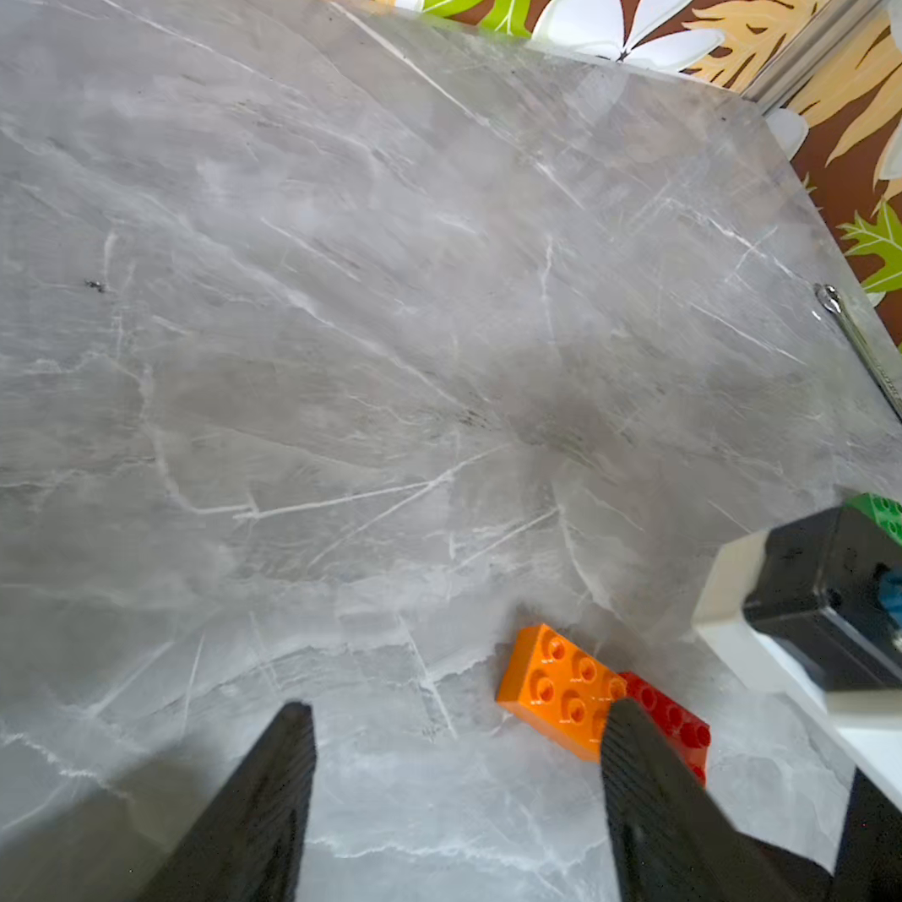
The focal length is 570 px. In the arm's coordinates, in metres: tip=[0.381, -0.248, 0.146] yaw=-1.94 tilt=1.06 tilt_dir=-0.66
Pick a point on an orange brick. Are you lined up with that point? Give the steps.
Orange brick: at (560, 691)
Where the gripper would land if it went straight down: (287, 747)
Error right in the image ≈ 0.103 m
Error up in the image ≈ 0.019 m
Image right, in the arm's axes = (cos(yaw), sin(yaw)) = (cos(-1.94), sin(-1.94)) = (-0.361, -0.933)
Image up, in the arm's axes = (-sin(yaw), cos(yaw)) = (0.933, -0.361)
Move = error right * image right + error up * image up = 0.103 * (-0.361, -0.933) + 0.019 * (0.933, -0.361) = (-0.019, -0.103) m
New position = tip + move = (0.381, -0.248) + (-0.019, -0.103) = (0.362, -0.351) m
Distance to move = sqrt((-0.019)^2 + (-0.103)^2) = 0.105 m
Lined up (within 0.02 m)? 0.105 >= 0.02, so no
